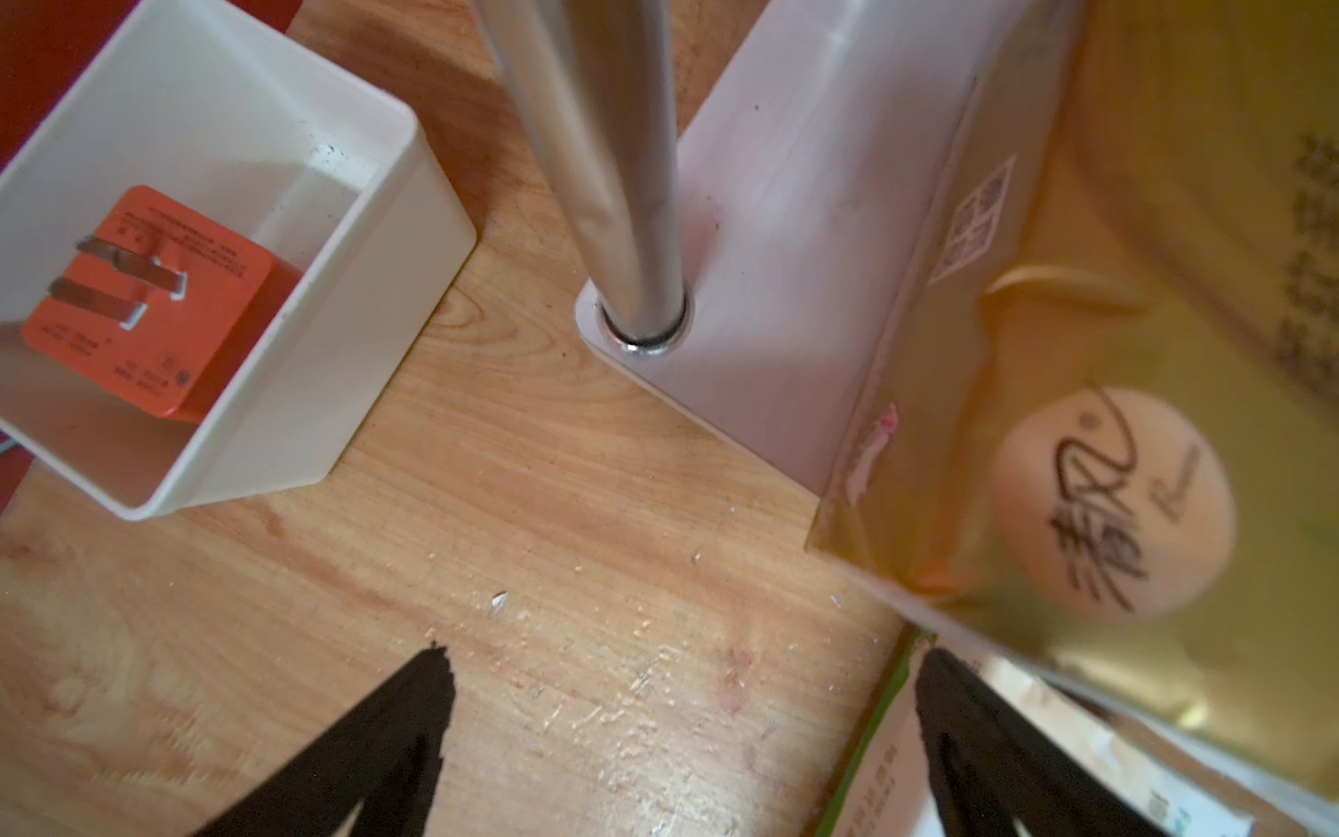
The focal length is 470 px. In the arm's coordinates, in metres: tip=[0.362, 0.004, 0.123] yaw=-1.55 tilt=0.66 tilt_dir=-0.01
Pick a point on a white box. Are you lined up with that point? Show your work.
White box: at (206, 111)
Spot straight below the gripper: (672, 580)
Error right in the picture: about -0.182 m
Error up in the picture: about 0.172 m
Picture right, in the arm's axes = (cos(yaw), sin(yaw)) = (cos(-1.55), sin(-1.55)) = (0.021, -1.000)
Picture up, in the arm's axes = (-sin(yaw), cos(yaw)) = (1.000, 0.021)
Move = error right * picture right + error up * picture up = -0.182 * (0.021, -1.000) + 0.172 * (1.000, 0.021) = (0.168, 0.186) m
Goal = tip + move = (0.362, 0.004) + (0.168, 0.186) = (0.530, 0.190) m
Length of the move = sqrt(0.168^2 + 0.186^2) = 0.251 m
Lined up (within 0.02 m)? 0.251 >= 0.02, so no
